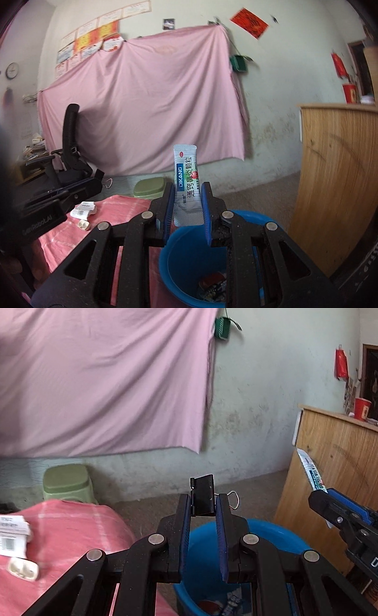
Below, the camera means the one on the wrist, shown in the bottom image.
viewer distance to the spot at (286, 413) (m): 1.52
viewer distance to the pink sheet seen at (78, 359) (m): 0.72
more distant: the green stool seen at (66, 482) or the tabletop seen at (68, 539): green stool
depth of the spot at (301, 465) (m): 0.59
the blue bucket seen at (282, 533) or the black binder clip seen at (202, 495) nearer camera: black binder clip
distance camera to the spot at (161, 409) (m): 1.01
